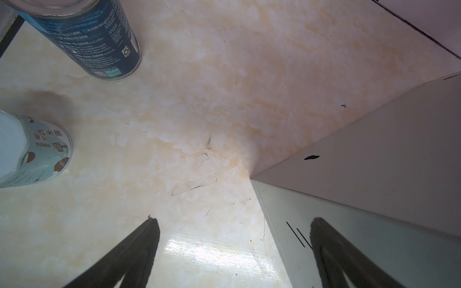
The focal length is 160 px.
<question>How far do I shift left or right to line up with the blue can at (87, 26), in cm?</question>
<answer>Left by 13.5cm</answer>
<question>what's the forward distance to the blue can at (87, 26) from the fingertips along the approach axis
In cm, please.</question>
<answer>Approximately 11.9cm</answer>
